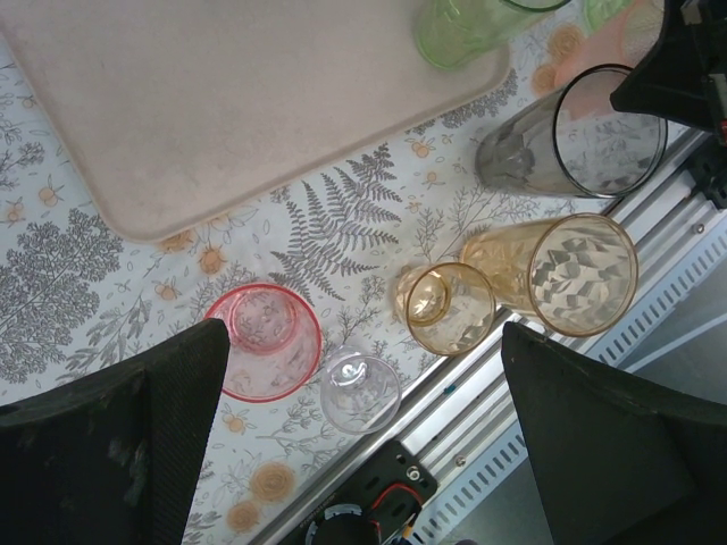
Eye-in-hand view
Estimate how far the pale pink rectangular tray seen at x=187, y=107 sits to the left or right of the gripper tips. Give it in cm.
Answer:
14.5 centimetres to the left
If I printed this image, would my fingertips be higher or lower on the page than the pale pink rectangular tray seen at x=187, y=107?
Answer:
lower
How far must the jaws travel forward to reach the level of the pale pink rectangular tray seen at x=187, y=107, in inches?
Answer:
approx. 10.0 inches
